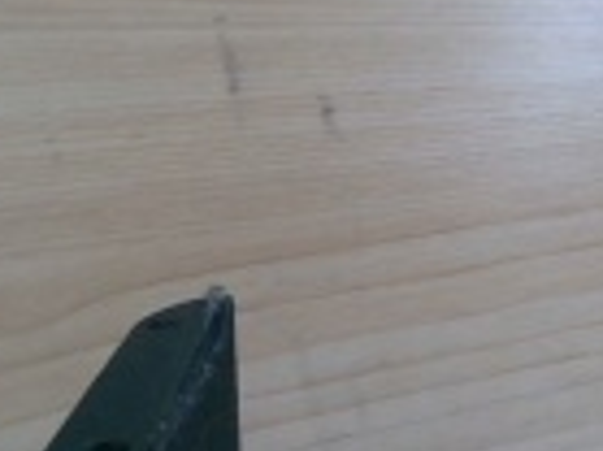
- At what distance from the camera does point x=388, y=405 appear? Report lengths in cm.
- Approximately 18.0 cm.
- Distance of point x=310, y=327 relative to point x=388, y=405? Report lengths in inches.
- Roughly 0.9 in.
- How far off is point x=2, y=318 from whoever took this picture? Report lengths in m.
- Roughly 0.189 m from the viewpoint.
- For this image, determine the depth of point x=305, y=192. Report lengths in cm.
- Around 21.5 cm.
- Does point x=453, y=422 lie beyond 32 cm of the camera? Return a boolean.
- False
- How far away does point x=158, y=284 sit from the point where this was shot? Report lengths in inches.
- Approximately 7.7 in.
